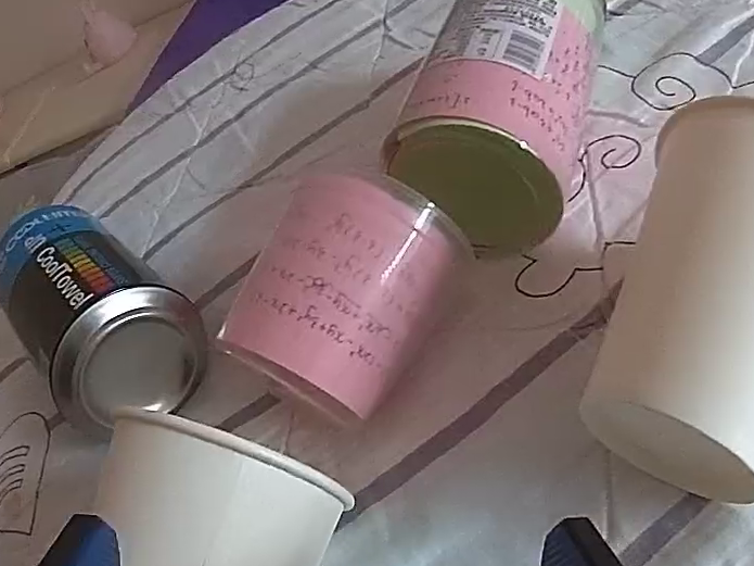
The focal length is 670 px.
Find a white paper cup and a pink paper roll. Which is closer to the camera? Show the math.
White paper cup: pixel (221, 523), depth ≈ 15.4 cm
Pink paper roll: pixel (330, 312), depth ≈ 19.4 cm
Compare the depths: 15.4 < 19.4
Closer to the camera: white paper cup
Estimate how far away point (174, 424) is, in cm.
15.6
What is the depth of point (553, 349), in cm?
20.9
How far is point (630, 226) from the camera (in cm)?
22.1
